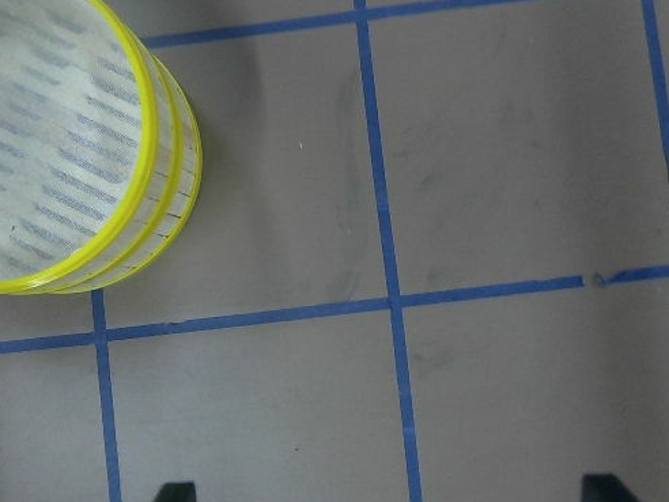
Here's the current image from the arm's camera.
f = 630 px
### Determine whether the point at (189, 89) is positioned at a distance of less than 20 cm from the camera.
no

### Estimate depth: the point at (125, 192).
39.9 cm

### How far from the camera would you say the point at (411, 211) is?
51.7 cm

### Please report the distance between the lens and the point at (448, 61).
52.0 cm

### Let me know whether the point at (397, 242) is farther from the camera than 100 cm.
no

### What depth would a depth sensor at the camera report for the point at (207, 86)?
52.6 cm

